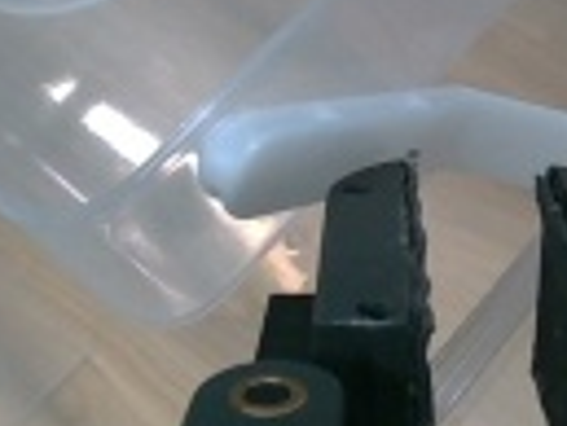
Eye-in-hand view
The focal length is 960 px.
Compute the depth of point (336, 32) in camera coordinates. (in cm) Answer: Its depth is about 25.6cm.
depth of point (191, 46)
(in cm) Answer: I'd say 26.7cm.
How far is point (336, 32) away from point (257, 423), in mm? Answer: The distance is about 198mm.
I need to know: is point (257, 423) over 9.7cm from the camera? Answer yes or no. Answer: no
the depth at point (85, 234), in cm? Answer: I'd estimate 24.7cm.
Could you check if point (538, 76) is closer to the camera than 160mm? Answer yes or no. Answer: no
